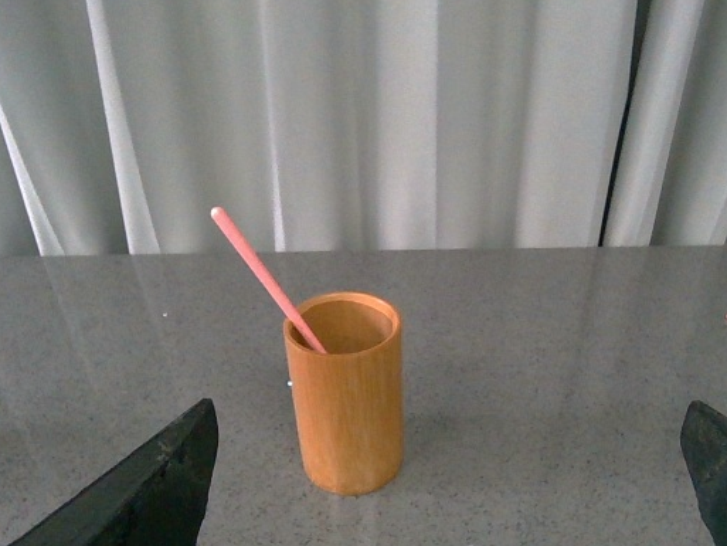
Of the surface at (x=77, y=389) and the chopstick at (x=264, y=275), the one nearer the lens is the chopstick at (x=264, y=275).
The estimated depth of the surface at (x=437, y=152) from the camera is seventy centimetres.
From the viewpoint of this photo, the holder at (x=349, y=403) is thirty-six centimetres away.
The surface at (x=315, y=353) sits thirty-five centimetres from the camera.
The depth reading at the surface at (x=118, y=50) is sixty-four centimetres.
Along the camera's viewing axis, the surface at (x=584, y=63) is sixty-five centimetres out.
